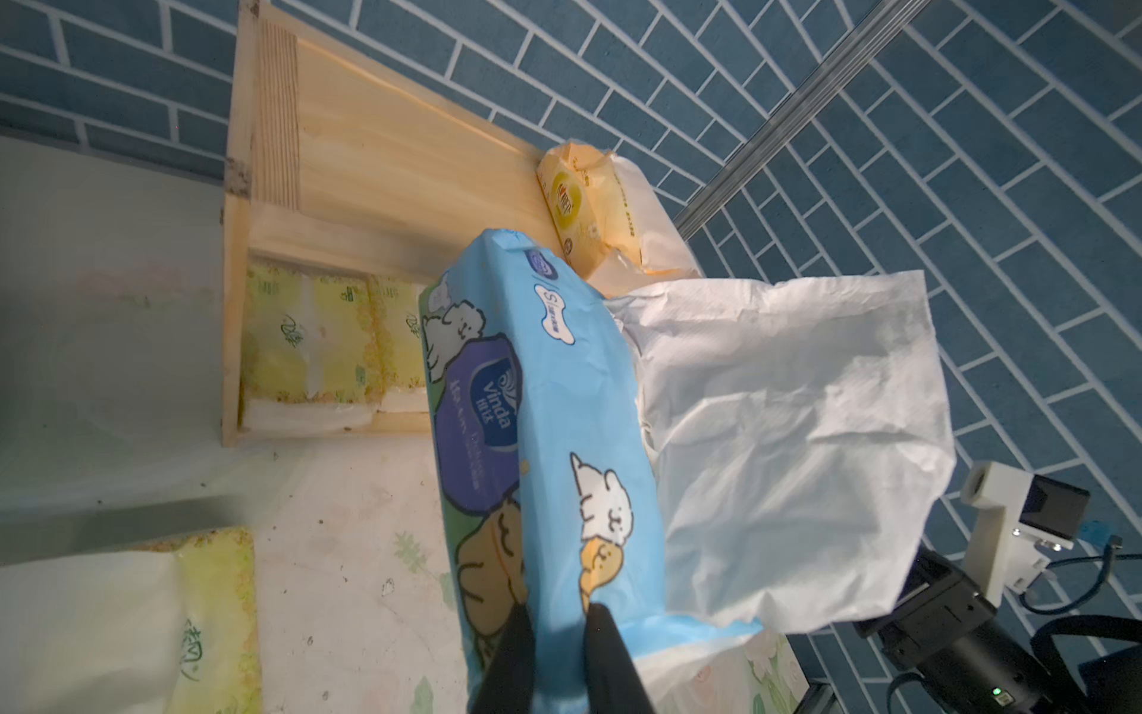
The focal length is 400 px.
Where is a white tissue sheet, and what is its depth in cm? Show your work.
Pixel: (794, 397)
Edge pixels: (765, 284), (830, 621)
Span in pixels = sqrt((830 - 765)^2 + (621 - 284)^2) = 343 px
Real span ≈ 11.6 cm
Distance = focal length * real span / span in pixels = 400 * 11.6 / 343 = 13.5 cm
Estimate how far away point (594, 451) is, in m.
0.11
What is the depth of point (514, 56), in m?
0.42
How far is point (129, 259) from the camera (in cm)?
33.0
